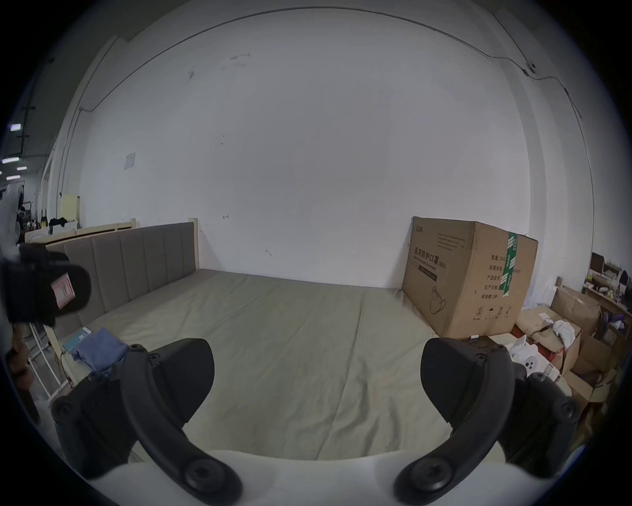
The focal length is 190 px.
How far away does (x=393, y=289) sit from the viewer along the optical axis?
117.9cm

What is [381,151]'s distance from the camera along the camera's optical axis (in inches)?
40.69

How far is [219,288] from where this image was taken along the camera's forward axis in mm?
968

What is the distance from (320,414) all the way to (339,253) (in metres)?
0.949

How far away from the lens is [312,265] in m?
1.216

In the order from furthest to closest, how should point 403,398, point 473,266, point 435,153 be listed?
point 435,153 > point 473,266 > point 403,398

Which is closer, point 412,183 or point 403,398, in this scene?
point 403,398

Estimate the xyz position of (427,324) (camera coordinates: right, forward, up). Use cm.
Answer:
(52.9, 74.6, -33.6)

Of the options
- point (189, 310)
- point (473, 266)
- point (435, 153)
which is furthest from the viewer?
point (435, 153)

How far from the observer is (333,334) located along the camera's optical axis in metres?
0.667

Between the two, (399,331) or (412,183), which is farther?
(412,183)

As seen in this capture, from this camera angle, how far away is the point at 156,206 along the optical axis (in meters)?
1.212

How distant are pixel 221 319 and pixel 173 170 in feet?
4.331

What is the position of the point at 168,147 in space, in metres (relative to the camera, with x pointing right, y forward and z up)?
(-1.276, 1.106, 0.915)

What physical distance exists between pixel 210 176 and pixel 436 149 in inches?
63.11

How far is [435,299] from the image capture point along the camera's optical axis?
29.60 inches

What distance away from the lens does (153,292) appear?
0.760 m

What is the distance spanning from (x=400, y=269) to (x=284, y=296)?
0.783 meters

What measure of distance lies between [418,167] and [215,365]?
1.447m

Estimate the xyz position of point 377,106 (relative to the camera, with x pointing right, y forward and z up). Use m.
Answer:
(0.415, 0.965, 0.987)

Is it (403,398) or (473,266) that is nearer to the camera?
(403,398)

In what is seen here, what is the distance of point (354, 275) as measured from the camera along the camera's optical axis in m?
1.211

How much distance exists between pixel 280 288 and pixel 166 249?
755 millimetres
